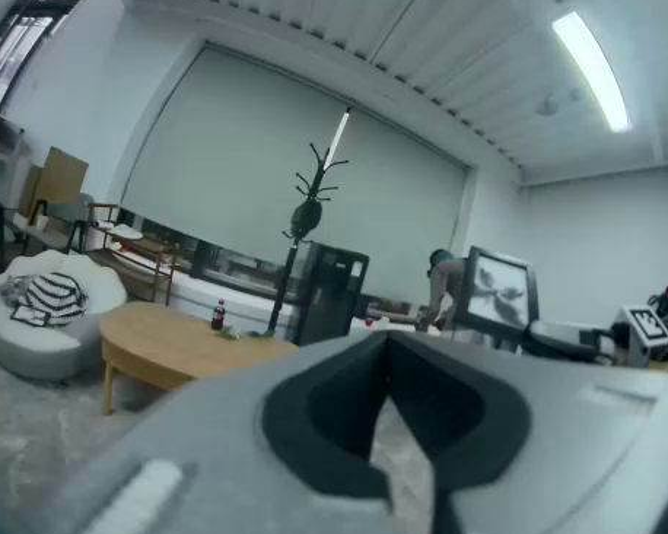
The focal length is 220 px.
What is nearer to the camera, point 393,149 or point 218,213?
point 218,213

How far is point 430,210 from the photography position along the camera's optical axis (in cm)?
247.1

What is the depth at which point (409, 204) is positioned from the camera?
2.39 metres

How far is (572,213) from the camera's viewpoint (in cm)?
188.2

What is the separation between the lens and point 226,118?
181.7cm

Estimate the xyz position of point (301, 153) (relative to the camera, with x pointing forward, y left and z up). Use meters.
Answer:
(2.040, 0.368, 1.121)

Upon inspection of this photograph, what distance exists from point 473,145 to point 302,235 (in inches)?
95.31

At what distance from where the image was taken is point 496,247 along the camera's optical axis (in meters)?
2.58

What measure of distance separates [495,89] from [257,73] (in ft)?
8.34

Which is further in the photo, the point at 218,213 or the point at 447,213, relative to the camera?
the point at 447,213

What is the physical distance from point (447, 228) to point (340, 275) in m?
1.75

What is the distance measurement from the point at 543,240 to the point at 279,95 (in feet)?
13.10

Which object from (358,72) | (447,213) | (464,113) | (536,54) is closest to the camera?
(536,54)

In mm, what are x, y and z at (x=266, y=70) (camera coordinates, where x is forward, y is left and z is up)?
(1782, 850, 2026)

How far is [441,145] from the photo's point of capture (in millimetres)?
2288

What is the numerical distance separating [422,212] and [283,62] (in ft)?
7.77

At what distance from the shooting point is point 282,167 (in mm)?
2027

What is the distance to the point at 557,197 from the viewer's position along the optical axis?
6.812 ft

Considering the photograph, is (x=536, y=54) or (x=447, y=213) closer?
(x=536, y=54)

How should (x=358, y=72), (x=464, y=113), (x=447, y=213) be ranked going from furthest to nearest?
(x=447, y=213) > (x=464, y=113) > (x=358, y=72)

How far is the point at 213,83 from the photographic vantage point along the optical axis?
1704mm

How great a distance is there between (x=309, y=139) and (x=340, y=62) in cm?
88.4

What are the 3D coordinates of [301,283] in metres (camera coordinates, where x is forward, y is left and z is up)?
(1.948, 0.283, -0.146)
